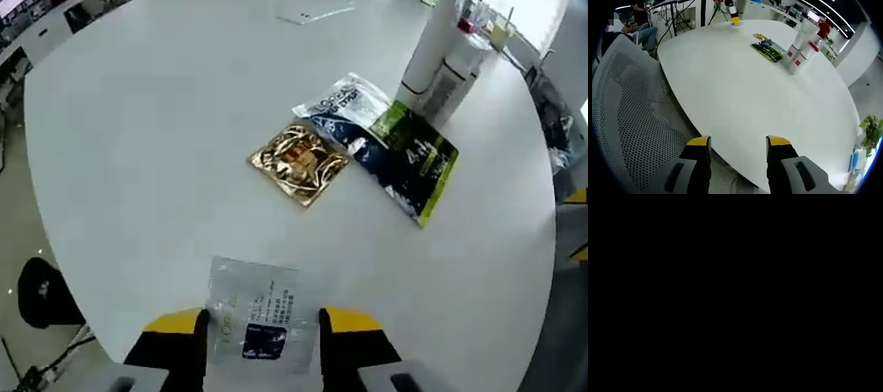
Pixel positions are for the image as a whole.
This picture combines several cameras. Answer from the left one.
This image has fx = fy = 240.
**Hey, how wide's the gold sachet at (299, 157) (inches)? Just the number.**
2.3

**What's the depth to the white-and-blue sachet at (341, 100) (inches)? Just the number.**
8.5

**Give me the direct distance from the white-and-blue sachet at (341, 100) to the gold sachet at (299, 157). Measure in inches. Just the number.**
3.5

